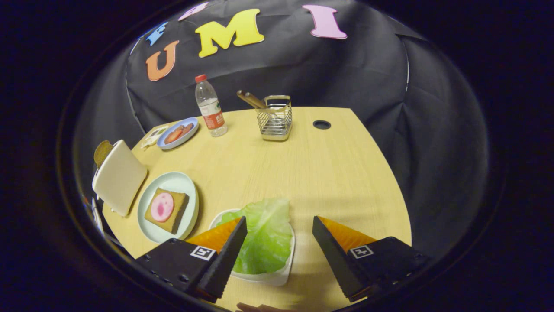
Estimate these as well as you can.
From the camera's viewpoint, the closer of the spot at (x=341, y=147) and the lettuce leaf located at (x=265, y=236) is the lettuce leaf located at (x=265, y=236).
The vector from the spot at (x=238, y=66) to the lettuce leaf located at (x=265, y=236) has a length of 0.732 m.
The spot at (x=324, y=169) sits 0.281 m from the camera.
The photo places the spot at (x=306, y=220) at a depth of 0.198 m.
Measured point to point, the spot at (x=220, y=240) and the spot at (x=229, y=181) are 0.200 m apart.
Measured from the camera, the spot at (x=238, y=66) is 0.500 m away.
The direct distance between the spot at (x=306, y=220) and the spot at (x=324, y=169) works out to 0.130 m.
